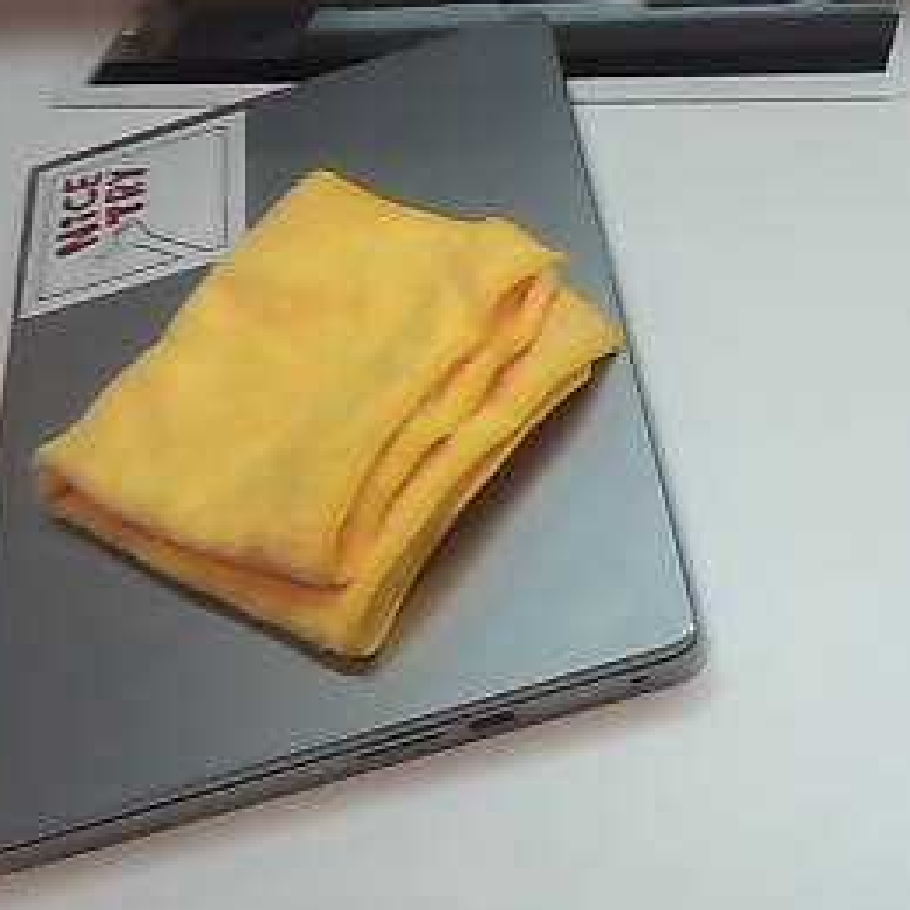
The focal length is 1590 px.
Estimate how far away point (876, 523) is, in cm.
48.4
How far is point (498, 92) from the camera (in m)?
0.62
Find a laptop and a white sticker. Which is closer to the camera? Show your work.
Laptop: pixel (131, 705), depth ≈ 48.0 cm
White sticker: pixel (148, 211), depth ≈ 62.9 cm
Depths: 48.0 < 62.9
Closer to the camera: laptop
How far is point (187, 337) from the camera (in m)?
0.55
